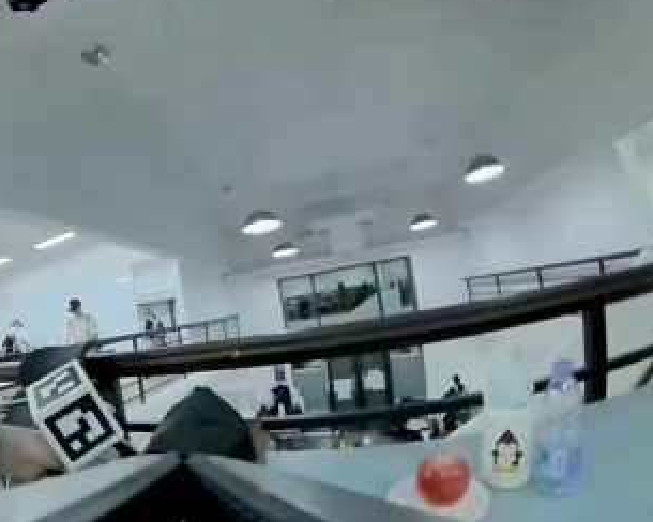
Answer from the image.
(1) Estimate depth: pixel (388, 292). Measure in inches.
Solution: 270.9 in
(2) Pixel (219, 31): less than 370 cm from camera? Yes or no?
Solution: yes
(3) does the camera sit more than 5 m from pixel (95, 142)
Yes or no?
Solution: no
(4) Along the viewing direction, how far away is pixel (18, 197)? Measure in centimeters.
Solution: 177.5 cm
